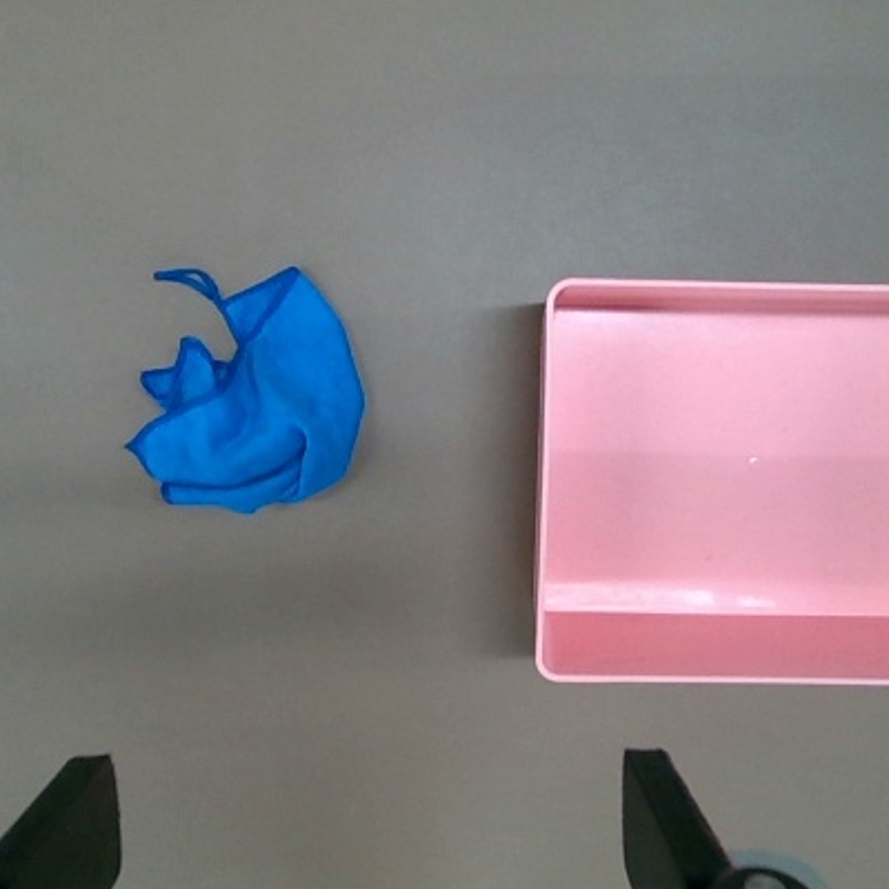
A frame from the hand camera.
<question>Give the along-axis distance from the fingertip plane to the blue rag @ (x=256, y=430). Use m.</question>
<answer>0.403 meters.</answer>
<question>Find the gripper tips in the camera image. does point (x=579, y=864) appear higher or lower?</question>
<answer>Lower.</answer>
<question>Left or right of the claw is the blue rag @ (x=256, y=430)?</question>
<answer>Left.</answer>
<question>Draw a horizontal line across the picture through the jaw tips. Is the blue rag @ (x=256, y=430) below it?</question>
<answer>No.</answer>
